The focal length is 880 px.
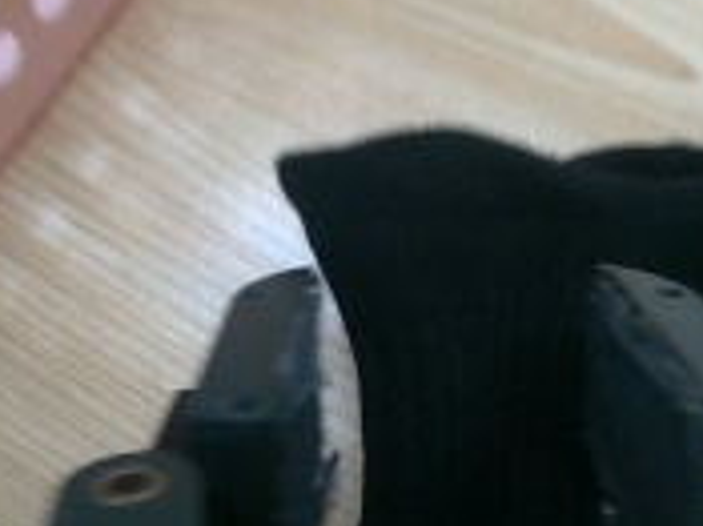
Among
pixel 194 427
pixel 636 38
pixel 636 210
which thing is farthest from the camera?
pixel 636 38

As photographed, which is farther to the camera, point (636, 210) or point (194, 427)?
point (636, 210)

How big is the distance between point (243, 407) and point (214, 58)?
121 mm

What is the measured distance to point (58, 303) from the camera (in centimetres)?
16.8

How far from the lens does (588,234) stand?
0.487 feet

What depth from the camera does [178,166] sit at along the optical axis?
6.89 inches

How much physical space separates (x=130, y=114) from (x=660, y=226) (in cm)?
10.5

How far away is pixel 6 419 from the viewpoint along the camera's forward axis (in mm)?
162

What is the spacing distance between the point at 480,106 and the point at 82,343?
3.54 inches

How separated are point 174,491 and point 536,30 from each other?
0.454 ft

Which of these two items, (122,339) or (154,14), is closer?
(122,339)

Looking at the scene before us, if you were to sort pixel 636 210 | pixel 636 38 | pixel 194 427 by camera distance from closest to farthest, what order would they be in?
pixel 194 427
pixel 636 210
pixel 636 38

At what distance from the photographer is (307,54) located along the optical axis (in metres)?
0.181

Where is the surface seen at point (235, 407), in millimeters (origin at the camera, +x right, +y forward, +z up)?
(-10, 76, -13)

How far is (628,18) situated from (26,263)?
130mm

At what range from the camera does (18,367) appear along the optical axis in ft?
0.541

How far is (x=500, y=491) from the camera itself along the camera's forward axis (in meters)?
0.133

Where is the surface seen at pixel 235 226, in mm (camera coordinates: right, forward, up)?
(-22, 171, 7)

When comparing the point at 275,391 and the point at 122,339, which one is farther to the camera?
the point at 122,339

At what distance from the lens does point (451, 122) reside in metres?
0.175

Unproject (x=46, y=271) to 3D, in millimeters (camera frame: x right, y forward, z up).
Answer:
(-59, 170, -2)

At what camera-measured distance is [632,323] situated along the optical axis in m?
0.093

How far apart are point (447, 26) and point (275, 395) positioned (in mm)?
123
